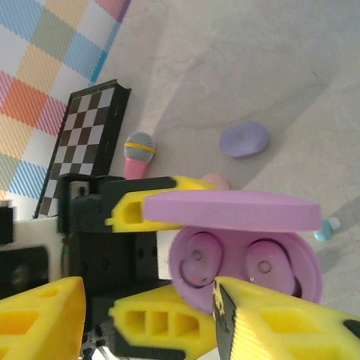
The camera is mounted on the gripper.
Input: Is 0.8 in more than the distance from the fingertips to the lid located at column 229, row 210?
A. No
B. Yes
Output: A
